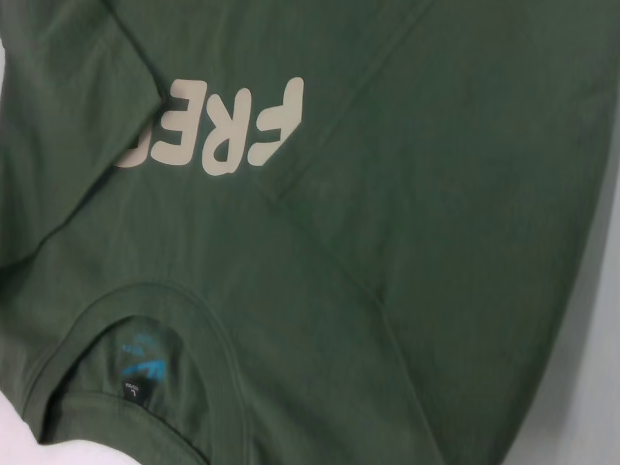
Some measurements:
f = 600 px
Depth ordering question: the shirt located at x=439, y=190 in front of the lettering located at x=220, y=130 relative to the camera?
yes
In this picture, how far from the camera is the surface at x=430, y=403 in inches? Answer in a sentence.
It's about 10.2 in away.
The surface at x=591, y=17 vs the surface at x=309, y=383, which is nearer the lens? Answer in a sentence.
Pretty sure it's the surface at x=591, y=17.
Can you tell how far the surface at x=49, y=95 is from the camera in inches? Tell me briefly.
Depth: 18.0 in.
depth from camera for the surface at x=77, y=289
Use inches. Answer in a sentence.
That's 16.0 in.
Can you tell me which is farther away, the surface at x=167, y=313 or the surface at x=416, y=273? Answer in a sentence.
It's the surface at x=167, y=313.
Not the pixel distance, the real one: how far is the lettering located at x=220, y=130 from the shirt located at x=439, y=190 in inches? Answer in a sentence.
It comes to 5.7 in.
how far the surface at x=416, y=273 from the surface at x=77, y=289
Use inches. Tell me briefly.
Estimated: 9.6 in.
